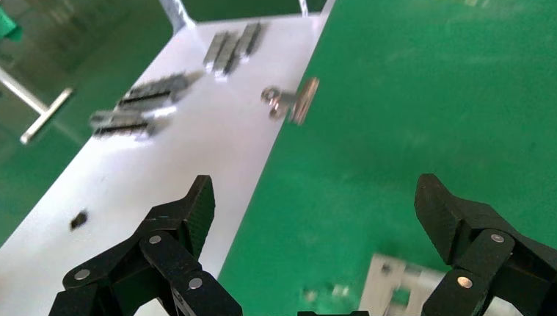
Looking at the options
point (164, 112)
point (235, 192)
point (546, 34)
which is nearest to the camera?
point (546, 34)

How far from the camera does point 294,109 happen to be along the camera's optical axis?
383 millimetres

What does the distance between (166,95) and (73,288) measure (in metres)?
0.61

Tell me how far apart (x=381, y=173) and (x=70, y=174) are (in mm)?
601

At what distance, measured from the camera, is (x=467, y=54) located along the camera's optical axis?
0.36m

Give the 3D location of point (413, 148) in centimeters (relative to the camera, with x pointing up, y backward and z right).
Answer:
(1.0, -30.7, 13.2)

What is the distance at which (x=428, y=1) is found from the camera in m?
0.44

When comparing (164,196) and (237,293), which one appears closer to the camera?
(237,293)

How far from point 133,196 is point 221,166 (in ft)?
0.53

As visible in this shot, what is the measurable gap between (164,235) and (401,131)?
27.4 cm

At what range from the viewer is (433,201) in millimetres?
134

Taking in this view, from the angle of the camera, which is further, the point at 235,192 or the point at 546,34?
the point at 235,192

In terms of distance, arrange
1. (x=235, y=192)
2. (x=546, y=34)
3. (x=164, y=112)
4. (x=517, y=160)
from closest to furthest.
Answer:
1. (x=517, y=160)
2. (x=546, y=34)
3. (x=235, y=192)
4. (x=164, y=112)

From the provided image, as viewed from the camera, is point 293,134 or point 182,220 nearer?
point 182,220

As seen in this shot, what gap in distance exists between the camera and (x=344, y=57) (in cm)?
41.6

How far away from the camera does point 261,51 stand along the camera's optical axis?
2.241 ft

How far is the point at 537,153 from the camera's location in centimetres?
26.9

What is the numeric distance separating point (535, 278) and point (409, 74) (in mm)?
315

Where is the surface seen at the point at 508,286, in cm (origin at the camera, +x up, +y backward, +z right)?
(-4.1, -9.8, 7.4)

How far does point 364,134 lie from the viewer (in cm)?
33.4

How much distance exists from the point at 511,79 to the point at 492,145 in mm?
91

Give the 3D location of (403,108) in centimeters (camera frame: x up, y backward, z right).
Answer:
(5.4, -34.0, 13.6)

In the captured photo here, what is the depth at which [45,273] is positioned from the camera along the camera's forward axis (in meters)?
0.51
